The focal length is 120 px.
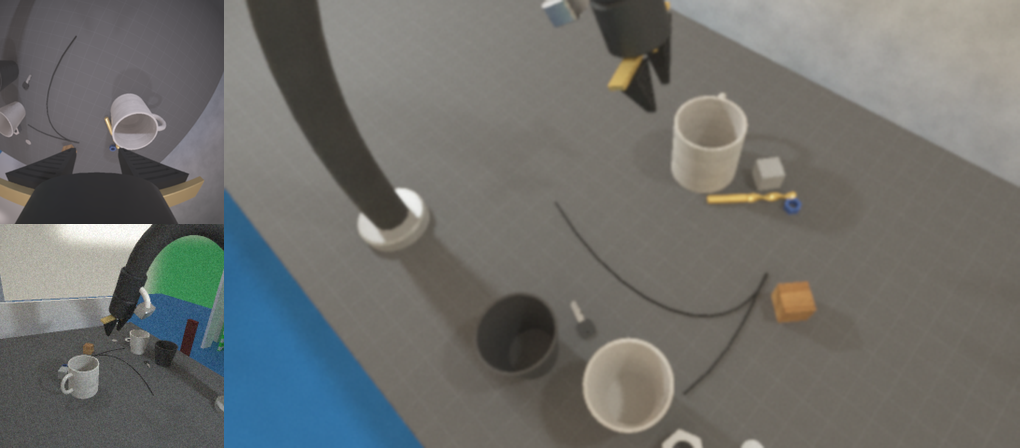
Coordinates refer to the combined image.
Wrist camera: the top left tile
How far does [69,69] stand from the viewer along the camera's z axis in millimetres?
240

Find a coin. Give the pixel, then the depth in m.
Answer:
[28, 141], 0.339 m

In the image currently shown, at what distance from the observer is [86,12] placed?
0.18 metres

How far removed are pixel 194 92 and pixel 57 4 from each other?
421mm

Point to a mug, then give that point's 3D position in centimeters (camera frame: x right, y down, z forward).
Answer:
[134, 124], at (6.0, 3.4, 30.6)

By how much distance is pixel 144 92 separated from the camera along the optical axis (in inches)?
10.85

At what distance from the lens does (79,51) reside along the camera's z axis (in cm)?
22.2

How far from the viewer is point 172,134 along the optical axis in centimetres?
34.7

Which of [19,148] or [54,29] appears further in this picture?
[19,148]

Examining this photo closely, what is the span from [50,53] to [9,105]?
0.18 metres

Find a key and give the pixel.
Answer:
(26, 83)

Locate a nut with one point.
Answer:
(112, 149)

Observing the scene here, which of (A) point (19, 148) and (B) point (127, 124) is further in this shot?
(A) point (19, 148)

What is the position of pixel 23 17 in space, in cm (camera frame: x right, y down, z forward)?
(-20.7, -24.2, 15.7)

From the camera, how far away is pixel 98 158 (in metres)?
0.38

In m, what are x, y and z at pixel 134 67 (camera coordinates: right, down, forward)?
(0.052, -0.100, 0.246)

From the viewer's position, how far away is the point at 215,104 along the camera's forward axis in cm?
35.0

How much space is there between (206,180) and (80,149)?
473 mm

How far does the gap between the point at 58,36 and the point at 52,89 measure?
13.2 cm

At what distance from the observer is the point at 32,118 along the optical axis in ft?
0.97
